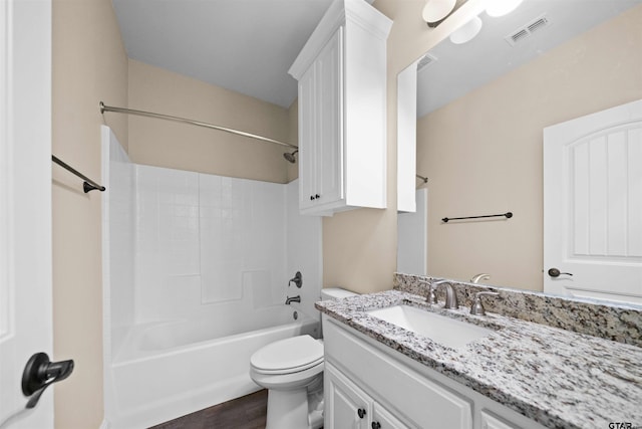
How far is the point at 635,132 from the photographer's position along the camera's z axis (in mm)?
688

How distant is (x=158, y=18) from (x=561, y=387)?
2736 mm

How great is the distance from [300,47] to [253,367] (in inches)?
92.8

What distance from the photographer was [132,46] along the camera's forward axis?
204cm

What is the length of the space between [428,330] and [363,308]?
0.92 ft

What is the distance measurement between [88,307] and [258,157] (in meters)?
2.01

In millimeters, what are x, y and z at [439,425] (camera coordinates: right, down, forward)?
(299, 530, 619)

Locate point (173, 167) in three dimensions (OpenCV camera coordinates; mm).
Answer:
(-1410, -449, 2344)

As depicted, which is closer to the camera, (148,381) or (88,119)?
(88,119)

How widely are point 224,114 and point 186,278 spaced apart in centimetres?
171

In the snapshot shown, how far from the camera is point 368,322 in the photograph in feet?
2.93

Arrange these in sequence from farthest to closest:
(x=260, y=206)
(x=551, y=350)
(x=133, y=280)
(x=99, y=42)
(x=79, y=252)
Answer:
1. (x=260, y=206)
2. (x=133, y=280)
3. (x=99, y=42)
4. (x=79, y=252)
5. (x=551, y=350)

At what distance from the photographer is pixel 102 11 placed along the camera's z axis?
4.72ft

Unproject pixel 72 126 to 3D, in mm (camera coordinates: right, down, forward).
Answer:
(-1059, -376, 1049)

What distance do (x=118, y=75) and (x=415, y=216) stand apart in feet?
7.67

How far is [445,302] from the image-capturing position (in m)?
1.08

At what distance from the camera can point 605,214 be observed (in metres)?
0.72

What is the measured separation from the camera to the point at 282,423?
1362mm

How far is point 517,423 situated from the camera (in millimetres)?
491

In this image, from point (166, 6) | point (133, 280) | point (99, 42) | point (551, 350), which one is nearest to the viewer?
point (551, 350)

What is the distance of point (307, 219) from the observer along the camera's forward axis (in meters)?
2.42

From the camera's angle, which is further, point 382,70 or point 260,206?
point 260,206

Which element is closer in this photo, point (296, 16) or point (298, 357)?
point (298, 357)
